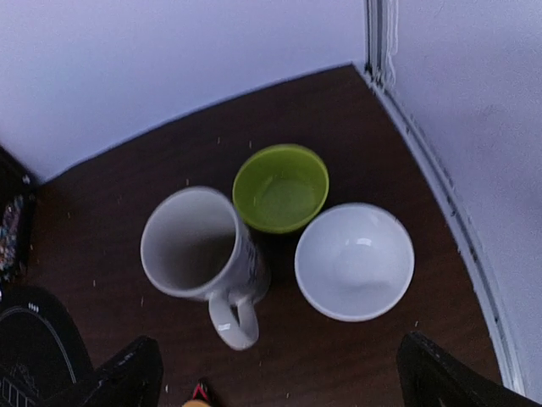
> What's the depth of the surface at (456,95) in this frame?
About 30.2cm
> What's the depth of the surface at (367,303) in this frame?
About 25.8cm
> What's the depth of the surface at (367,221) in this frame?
About 29.8cm
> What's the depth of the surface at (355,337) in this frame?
About 28.2cm
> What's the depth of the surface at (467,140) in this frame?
About 31.0cm
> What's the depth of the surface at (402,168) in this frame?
About 36.7cm
